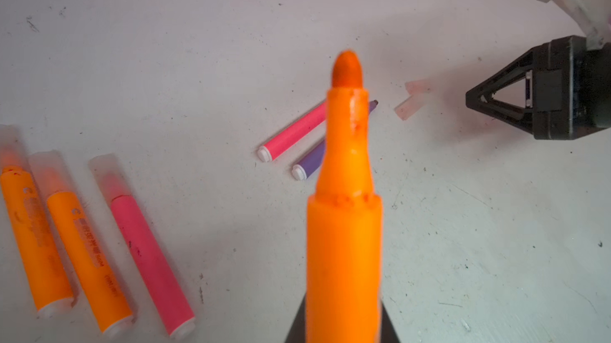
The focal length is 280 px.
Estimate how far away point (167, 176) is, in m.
0.222
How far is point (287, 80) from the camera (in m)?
0.300
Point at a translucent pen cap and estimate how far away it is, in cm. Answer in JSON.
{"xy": [104, 165], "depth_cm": 20.7}
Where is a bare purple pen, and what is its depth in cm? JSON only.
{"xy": [307, 165], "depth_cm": 24.1}
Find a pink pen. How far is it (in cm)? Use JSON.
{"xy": [165, 291], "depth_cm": 17.4}
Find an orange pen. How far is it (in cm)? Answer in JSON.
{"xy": [112, 312], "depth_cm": 16.3}
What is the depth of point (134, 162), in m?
0.221
